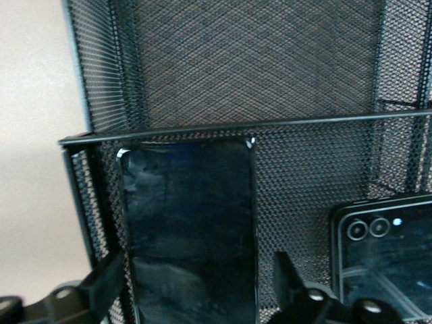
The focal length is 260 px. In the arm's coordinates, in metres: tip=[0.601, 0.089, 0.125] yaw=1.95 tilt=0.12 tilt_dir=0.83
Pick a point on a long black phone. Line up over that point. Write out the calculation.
Long black phone: pixel (189, 223)
Where the gripper would land: (200, 258)
Error right in the picture: about -0.005 m
Error up in the picture: about 0.036 m
Picture right, in the arm's axes = (cos(yaw), sin(yaw)) = (cos(1.95), sin(1.95)) = (-0.370, 0.929)
Picture up, in the arm's axes = (-sin(yaw), cos(yaw)) = (-0.929, -0.370)
Move = error right * picture right + error up * picture up = -0.005 * (-0.370, 0.929) + 0.036 * (-0.929, -0.370) = (-0.032, -0.018) m
New position = tip + move = (0.601, 0.089) + (-0.032, -0.018) = (0.569, 0.071) m
Length of the move = sqrt((-0.032)^2 + (-0.018)^2) = 0.037 m
Already lined up (within 0.02 m)? 0.037 >= 0.02, so no
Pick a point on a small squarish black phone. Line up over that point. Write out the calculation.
Small squarish black phone: pixel (385, 260)
Where the gripper would land: (200, 258)
Error right in the picture: about 0.123 m
Error up in the picture: about -0.009 m
Picture right, in the arm's axes = (cos(yaw), sin(yaw)) = (cos(1.95), sin(1.95)) = (-0.370, 0.929)
Picture up, in the arm's axes = (-sin(yaw), cos(yaw)) = (-0.929, -0.370)
Move = error right * picture right + error up * picture up = 0.123 * (-0.370, 0.929) + (-0.009) * (-0.929, -0.370) = (-0.037, 0.118) m
New position = tip + move = (0.601, 0.089) + (-0.037, 0.118) = (0.564, 0.207) m
Length of the move = sqrt((-0.037)^2 + 0.118^2) = 0.124 m
Already lined up (within 0.02 m)? 0.124 >= 0.02, so no
